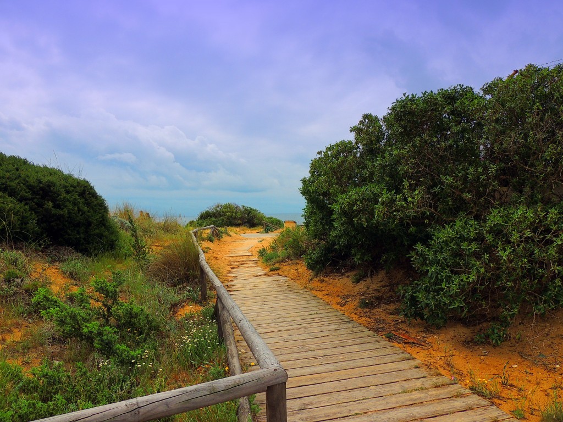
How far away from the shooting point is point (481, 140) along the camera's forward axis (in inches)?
195

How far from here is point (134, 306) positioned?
4637 mm

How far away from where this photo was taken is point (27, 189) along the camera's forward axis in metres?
7.00

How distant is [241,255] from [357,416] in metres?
10.4

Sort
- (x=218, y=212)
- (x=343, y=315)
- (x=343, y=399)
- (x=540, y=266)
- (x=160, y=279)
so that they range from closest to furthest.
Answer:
(x=343, y=399)
(x=540, y=266)
(x=343, y=315)
(x=160, y=279)
(x=218, y=212)

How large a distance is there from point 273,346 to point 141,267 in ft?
14.6

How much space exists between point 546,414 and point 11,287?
6.92 meters

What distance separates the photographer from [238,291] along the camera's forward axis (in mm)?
8117

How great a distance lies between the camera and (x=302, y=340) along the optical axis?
202 inches

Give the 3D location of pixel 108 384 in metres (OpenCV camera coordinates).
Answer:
(-1.80, 1.80, 3.61)

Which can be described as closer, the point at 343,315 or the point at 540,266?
the point at 540,266

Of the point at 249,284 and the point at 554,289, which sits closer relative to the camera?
the point at 554,289

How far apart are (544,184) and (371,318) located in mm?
3261

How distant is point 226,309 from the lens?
4199mm

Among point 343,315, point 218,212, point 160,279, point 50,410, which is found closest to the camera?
point 50,410

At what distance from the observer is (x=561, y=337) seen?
4.51 meters

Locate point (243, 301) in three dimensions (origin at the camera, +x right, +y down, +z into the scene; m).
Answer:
(-0.80, 1.90, 7.24)

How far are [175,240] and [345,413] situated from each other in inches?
295

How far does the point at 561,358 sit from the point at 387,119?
4.09m

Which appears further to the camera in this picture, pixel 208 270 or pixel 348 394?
pixel 208 270

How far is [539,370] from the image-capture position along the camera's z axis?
13.3 ft

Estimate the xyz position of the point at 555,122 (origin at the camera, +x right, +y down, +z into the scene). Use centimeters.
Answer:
(353, -114, 447)

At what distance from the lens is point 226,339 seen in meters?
4.18
